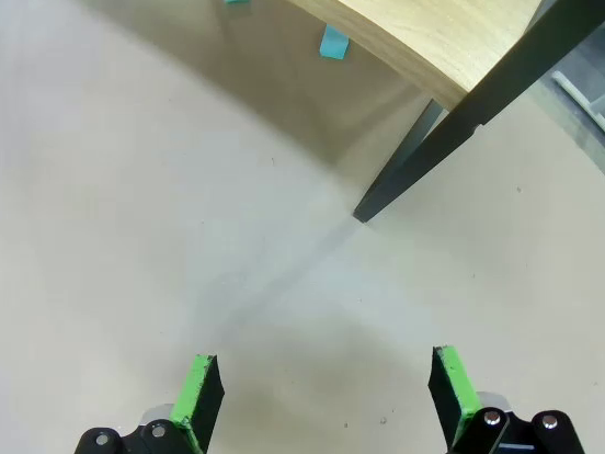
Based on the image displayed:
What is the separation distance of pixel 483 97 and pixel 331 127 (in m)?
0.179

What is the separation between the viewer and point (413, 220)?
27.2 centimetres

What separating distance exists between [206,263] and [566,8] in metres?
0.234

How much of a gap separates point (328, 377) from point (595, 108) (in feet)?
5.910

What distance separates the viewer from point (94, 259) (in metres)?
0.242

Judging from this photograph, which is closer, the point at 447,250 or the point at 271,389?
the point at 271,389

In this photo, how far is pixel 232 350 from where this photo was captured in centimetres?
24.2

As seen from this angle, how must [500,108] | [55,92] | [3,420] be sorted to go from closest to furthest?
[500,108] → [3,420] → [55,92]

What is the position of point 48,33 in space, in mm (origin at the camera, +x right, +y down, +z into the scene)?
(-227, -176, 271)

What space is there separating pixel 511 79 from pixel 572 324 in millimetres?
275

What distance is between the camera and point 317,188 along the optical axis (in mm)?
269

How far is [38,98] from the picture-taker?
259 millimetres

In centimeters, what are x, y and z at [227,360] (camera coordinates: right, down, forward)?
(-4.8, 8.5, 24.0)

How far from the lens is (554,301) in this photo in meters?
0.273

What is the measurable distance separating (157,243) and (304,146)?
121 millimetres

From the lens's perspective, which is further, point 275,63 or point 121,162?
point 275,63

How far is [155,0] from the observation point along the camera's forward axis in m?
0.287

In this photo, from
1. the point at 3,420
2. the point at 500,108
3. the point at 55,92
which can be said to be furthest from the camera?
the point at 55,92

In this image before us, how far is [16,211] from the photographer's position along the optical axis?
241 millimetres

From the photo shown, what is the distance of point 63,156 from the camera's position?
0.829ft

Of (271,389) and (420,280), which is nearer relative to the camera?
(271,389)

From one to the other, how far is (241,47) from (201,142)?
0.285ft

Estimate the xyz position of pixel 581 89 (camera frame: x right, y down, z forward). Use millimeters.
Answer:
(1247, -639, 1387)
